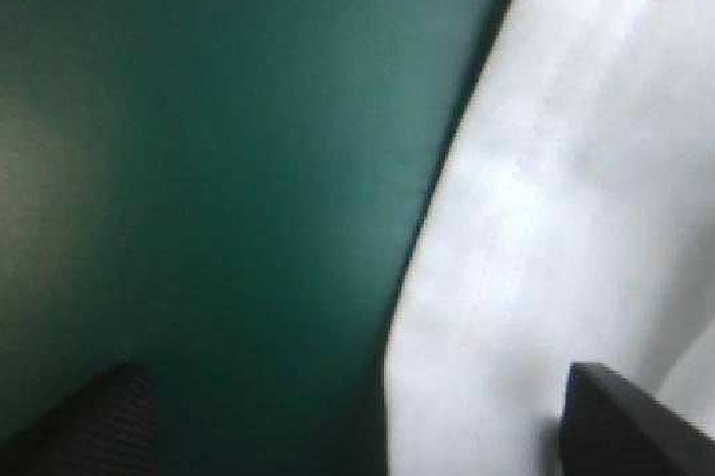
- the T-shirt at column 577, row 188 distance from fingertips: 57 millimetres
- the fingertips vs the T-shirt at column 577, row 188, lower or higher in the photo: lower
